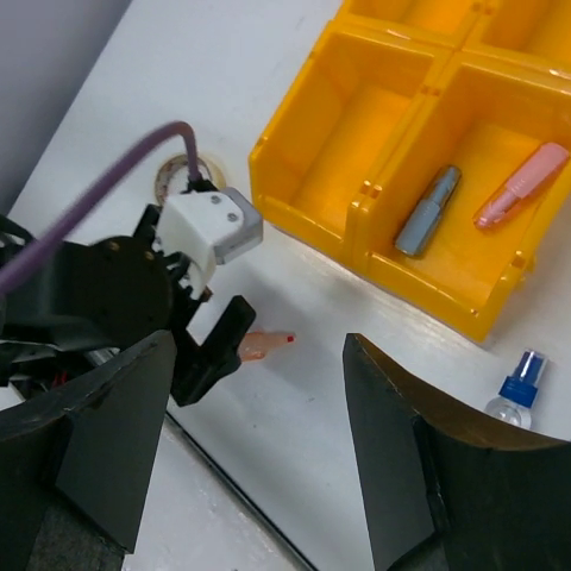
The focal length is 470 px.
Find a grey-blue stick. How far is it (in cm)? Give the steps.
Location: (430, 208)
Edge pixels: (404, 254), (451, 167)
Size in the image = sqrt((451 - 404)^2 + (254 - 167)^2) = 99 px
True size: about 8.4 cm
Depth = focal length * true size / size in the image = 470 * 8.4 / 99 = 39.9 cm
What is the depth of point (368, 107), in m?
0.455
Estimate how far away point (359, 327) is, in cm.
41.7
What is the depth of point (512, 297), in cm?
36.5
